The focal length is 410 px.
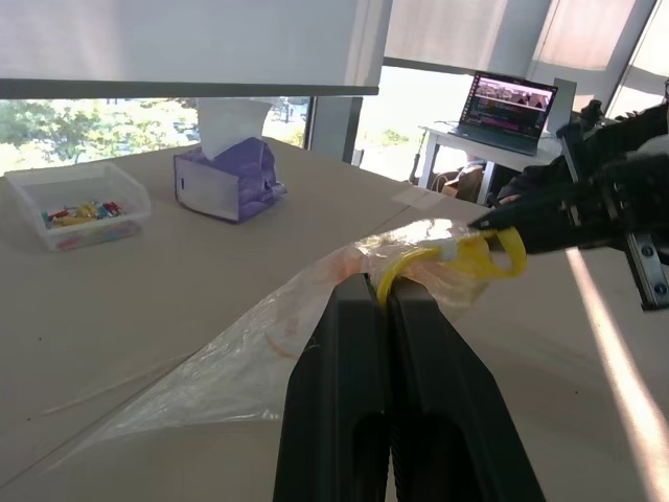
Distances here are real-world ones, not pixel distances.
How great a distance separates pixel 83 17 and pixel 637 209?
0.861m

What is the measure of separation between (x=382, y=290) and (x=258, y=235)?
384mm

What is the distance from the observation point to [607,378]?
1.035ft

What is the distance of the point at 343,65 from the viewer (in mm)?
1250

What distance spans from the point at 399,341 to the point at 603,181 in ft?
0.588

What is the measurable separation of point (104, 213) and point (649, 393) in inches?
20.13

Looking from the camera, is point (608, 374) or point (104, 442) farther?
point (608, 374)

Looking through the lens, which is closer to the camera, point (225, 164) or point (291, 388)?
point (291, 388)

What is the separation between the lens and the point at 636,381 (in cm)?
31.6

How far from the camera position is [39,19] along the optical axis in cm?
66.0

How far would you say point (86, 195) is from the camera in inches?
17.90

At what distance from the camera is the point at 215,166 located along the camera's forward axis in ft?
1.478

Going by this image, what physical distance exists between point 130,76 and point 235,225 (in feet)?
1.804

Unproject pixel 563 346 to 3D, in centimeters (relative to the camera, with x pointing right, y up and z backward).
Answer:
(19.3, -7.5, -34.6)

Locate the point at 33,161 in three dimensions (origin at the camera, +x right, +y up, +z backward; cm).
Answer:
(-57.2, 18.3, -78.2)

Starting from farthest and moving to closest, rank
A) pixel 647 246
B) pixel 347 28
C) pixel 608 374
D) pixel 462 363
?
pixel 347 28 → pixel 608 374 → pixel 647 246 → pixel 462 363

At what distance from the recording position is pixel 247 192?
1.516ft

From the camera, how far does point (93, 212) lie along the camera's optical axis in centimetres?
42.4

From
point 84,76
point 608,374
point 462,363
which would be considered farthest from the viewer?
point 84,76

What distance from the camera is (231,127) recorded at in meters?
0.483

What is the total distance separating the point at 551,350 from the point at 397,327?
1.053ft

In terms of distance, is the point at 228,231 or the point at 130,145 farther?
the point at 130,145

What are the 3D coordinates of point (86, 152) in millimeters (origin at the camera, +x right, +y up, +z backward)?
(-506, 215, -839)
